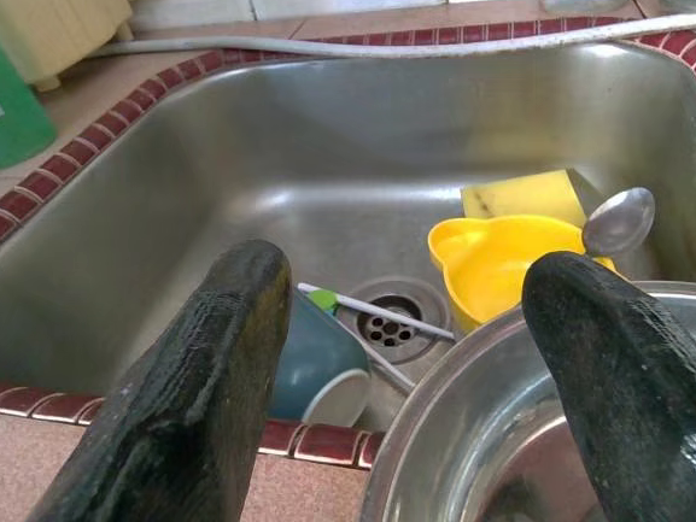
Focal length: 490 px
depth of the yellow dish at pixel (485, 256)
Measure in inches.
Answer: That's 13.9 in.
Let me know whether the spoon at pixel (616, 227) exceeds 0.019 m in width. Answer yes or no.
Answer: Yes
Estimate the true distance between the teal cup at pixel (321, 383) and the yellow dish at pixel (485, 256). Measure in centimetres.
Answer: Just about 15.4 cm.
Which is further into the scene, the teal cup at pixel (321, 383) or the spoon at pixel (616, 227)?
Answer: Probably the spoon.
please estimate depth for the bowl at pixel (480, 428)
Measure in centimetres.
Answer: Close to 13.1 cm.
